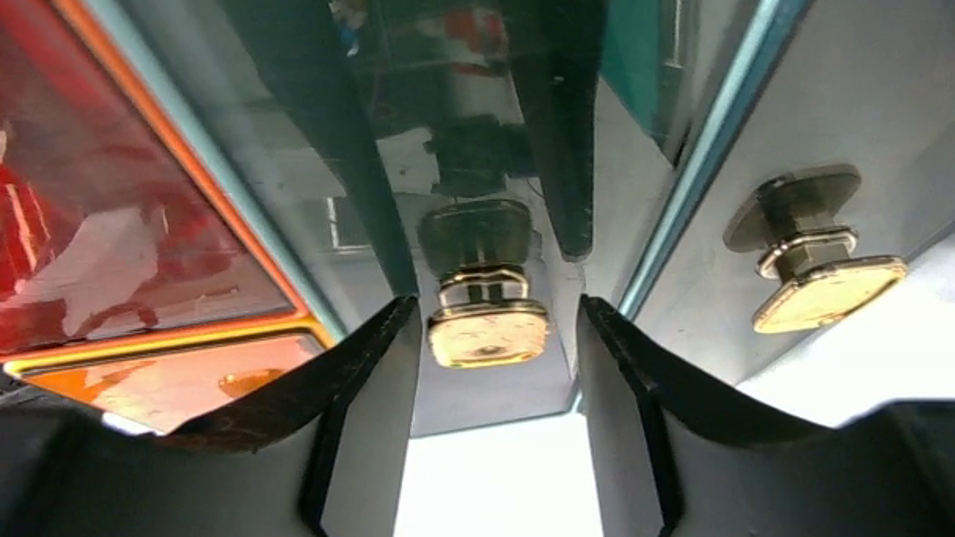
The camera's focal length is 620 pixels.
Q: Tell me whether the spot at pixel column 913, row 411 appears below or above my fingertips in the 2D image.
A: below
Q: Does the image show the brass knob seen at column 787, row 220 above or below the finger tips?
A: above
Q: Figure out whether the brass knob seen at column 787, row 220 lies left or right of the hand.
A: right
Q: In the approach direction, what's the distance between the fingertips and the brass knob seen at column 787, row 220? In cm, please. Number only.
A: 0.9
